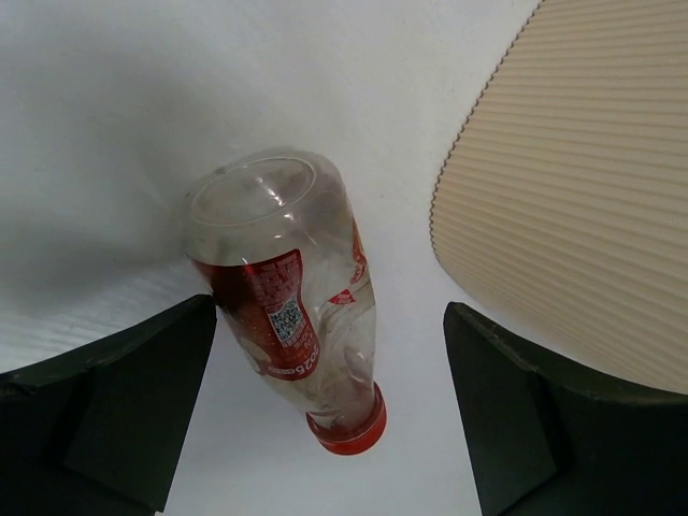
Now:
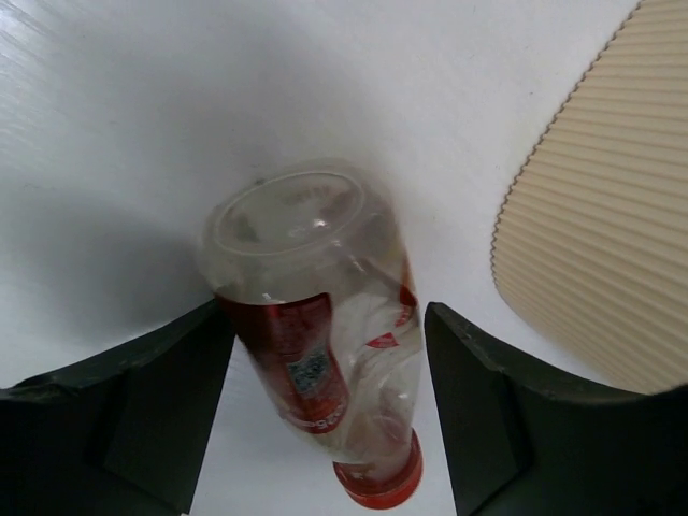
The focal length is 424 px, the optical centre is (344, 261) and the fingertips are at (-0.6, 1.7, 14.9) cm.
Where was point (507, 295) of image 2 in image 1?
[448, 262]
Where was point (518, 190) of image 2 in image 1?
[449, 171]
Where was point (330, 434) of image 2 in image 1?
[307, 380]
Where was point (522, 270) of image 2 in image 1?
[460, 239]
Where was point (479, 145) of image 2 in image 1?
[414, 134]
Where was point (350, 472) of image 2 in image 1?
[322, 421]
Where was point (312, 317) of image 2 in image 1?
[287, 271]
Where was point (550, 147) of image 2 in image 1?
[473, 134]
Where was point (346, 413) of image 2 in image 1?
[319, 360]
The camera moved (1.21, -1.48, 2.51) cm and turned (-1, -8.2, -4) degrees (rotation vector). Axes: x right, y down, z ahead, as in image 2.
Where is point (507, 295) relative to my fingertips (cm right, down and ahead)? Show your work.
Same point in image 1: (448, 262)
Lens distortion: small
Without the rotation = (448, 262) rotated by (1, 8.2, 4) degrees = (515, 264)
Parallax in y = 264 - 295 = -31 px
Pixels from centre = 264 - 261 = 3 px
Depth = (focal length * move down - pixels from centre * move ahead) / parallax = (424 * (-1.48) - 3 * 2.51) / (-31) = (-627.52 - 7.53) / (-31) = -635.05 / (-31) = 20.5 cm
Right of the camera = (x - centre x) * depth / focal length = (507 - 344) * 20.5 / 424 = 7.9 cm
Down from the camera = (y - centre y) * depth / focal length = (295 - 261) * 20.5 / 424 = 1.6 cm
From the fingertips = (right, down, depth) - fingertips = (7.9, 1.6, 20.5) - (-0.6, 1.7, 14.9) = (8.5, -0.1, 5.6) cm
Between the fingers? no
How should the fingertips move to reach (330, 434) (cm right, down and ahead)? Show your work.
Same point in image 1: (307, 380)
Lens distortion: small
Without the rotation = (307, 380) rotated by (1, 8.2, 4) degrees = (360, 371)
Parallax in y = 371 - 434 = -63 px
Pixels from centre = 371 - 261 = 110 px
Depth = (focal length * move down - pixels from centre * move ahead) / parallax = (424 * (-1.48) - 110 * 2.51) / (-63) = (-627.52 - 276.1) / (-63) = -903.62 / (-63) = 14.3 cm
Right of the camera = (x - centre x) * depth / focal length = (330 - 344) * 14.3 / 424 = -0.5 cm
Down from the camera = (y - centre y) * depth / focal length = (434 - 261) * 14.3 / 424 = 5.8 cm
From the fingertips = (right, down, depth) - fingertips = (-0.5, 5.8, 14.3) - (-0.6, 1.7, 14.9) = (0.1, 4.1, -0.6) cm
Between the fingers? no
